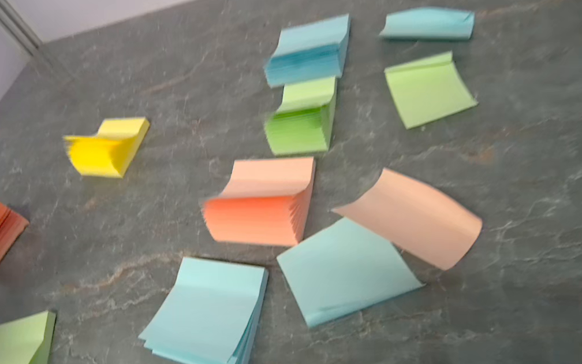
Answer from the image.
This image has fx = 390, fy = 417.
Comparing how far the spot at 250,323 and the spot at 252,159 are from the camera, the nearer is the spot at 250,323.
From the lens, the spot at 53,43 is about 71.5 centimetres away.
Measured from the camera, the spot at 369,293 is 27.2 centimetres away.
